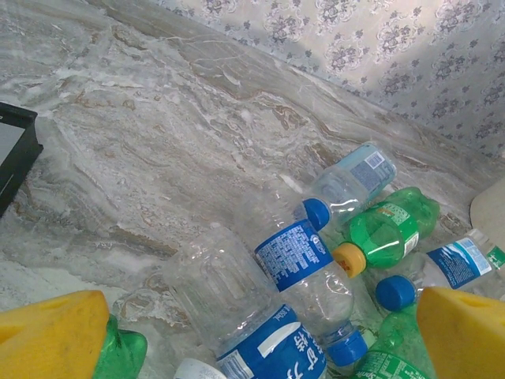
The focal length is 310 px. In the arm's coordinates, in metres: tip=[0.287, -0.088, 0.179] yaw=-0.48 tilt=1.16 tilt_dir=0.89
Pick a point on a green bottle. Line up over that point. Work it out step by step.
Green bottle: pixel (387, 233)
Where the gripper would land: (163, 376)
Offset right in the image: about 0.178 m
Offset up in the image: about 0.121 m
Image right, in the arm's axes = (cos(yaw), sin(yaw)) = (cos(-0.48), sin(-0.48)) = (0.887, -0.462)
Image up, in the arm's axes = (-sin(yaw), cos(yaw)) = (0.462, 0.887)
Move = offset right * image right + offset up * image up = 0.178 * (0.887, -0.462) + 0.121 * (0.462, 0.887) = (0.214, 0.025) m
New position = tip + move = (0.287, -0.088) + (0.214, 0.025) = (0.501, -0.063) m
Length of the move = sqrt(0.214^2 + 0.025^2) = 0.215 m
Already lined up (within 0.02 m)? 0.215 >= 0.02, so no
